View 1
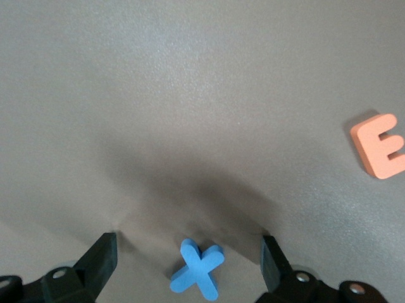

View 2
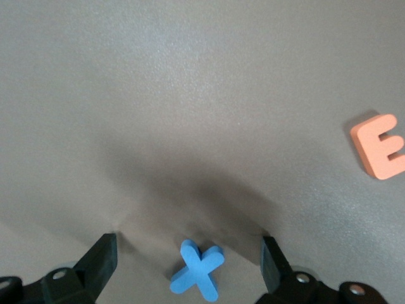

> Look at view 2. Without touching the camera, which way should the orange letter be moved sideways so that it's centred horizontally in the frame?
Left.
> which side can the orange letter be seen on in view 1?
Right.
